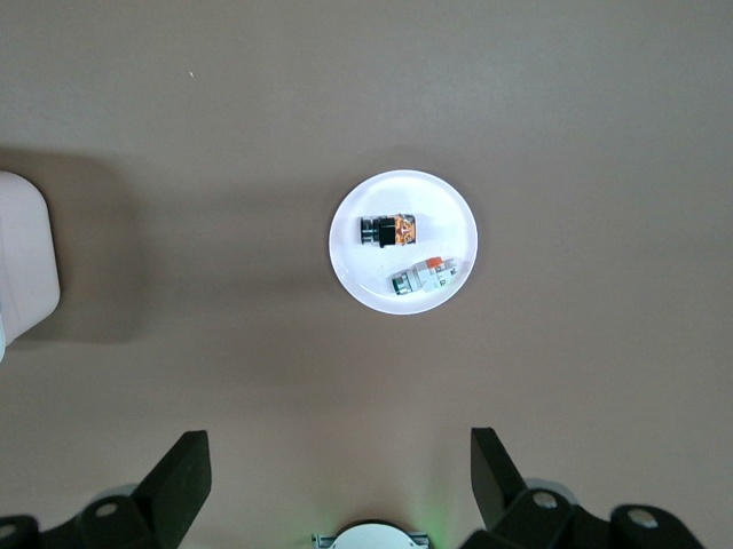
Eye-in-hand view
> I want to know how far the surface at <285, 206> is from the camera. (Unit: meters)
Looking through the camera, the surface at <285, 206> is about 0.560 m away.
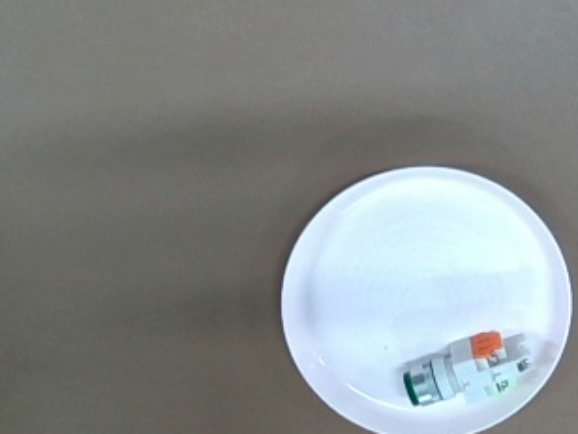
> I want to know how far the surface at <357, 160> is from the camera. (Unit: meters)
Looking through the camera, the surface at <357, 160> is about 0.459 m away.
